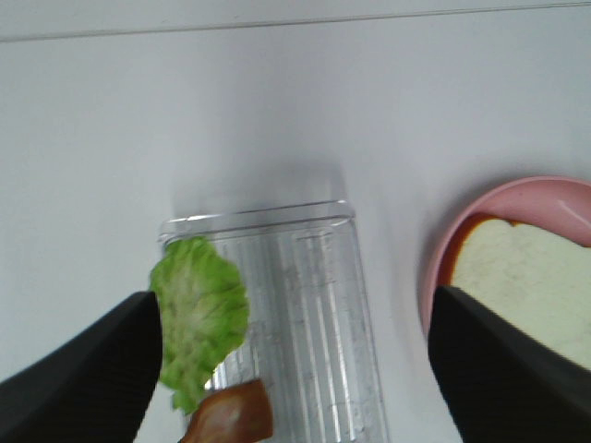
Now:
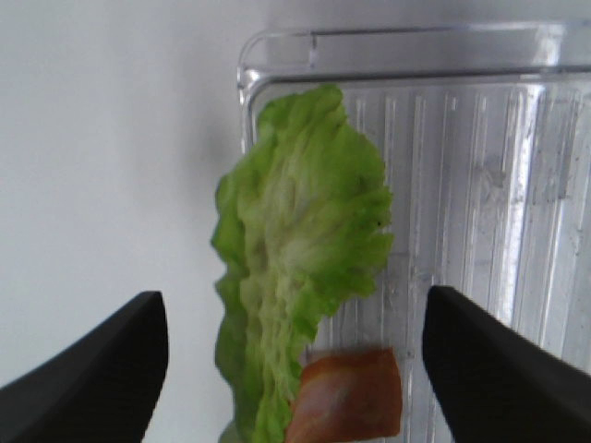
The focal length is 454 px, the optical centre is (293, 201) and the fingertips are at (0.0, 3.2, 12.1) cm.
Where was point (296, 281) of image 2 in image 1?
[198, 337]
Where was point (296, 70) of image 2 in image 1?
[184, 233]
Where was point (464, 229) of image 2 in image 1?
[286, 304]
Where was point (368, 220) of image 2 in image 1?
[234, 303]
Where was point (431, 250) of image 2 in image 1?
[272, 318]
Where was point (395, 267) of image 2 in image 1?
[254, 330]
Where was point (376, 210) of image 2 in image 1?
[238, 298]
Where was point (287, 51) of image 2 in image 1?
[179, 225]
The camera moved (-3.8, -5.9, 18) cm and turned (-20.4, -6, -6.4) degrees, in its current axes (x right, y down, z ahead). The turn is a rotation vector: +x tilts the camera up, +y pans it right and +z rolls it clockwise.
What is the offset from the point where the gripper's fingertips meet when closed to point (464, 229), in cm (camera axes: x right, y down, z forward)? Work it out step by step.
Match in image 1: (286, 304)
Lens distortion: small
Without the rotation = (286, 304) rotated by (20.4, 6, 6.4) degrees = (332, 142)
Disparity in x = 332 - 464 = -132 px
Pixels from centre = 332 - 293 = 39 px
Depth = (focal length * move right - pixels from centre * move ahead) / disparity = (454 * (-3.8) - 39 * 18) / (-132) = (-1725.2 - 702) / (-132) = -2427.2 / (-132) = 18.4 cm
Right of the camera = (x - centre x) * depth / focal length = (464 - 293) * 18.4 / 454 = 6.9 cm
Down from the camera = (y - centre y) * depth / focal length = (229 - 201) * 18.4 / 454 = 1.1 cm
From the fingertips = (right, down, depth) - fingertips = (6.9, 1.1, 18.4) - (0.0, 3.2, 12.1) = (6.9, -2.1, 6.3) cm
If I closed now, would that point be between the fingertips? no
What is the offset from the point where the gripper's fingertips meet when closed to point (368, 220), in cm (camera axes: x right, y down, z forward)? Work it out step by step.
Match in image 1: (234, 303)
Lens distortion: small
Without the rotation = (234, 303) rotated by (20.4, 6, 6.4) degrees = (281, 135)
Disparity in x = 281 - 368 = -87 px
Pixels from centre = 281 - 293 = -12 px
Depth = (focal length * move right - pixels from centre * move ahead) / disparity = (454 * (-3.8) - (-12) * 18) / (-87) = (-1725.2 - (-216)) / (-87) = -1509.2 / (-87) = 17.3 cm
Right of the camera = (x - centre x) * depth / focal length = (368 - 293) * 17.3 / 454 = 2.9 cm
Down from the camera = (y - centre y) * depth / focal length = (220 - 201) * 17.3 / 454 = 0.7 cm
From the fingertips = (right, down, depth) - fingertips = (2.9, 0.7, 17.3) - (0.0, 3.2, 12.1) = (2.9, -2.5, 5.2) cm
If I closed now, would that point be between the fingertips? no
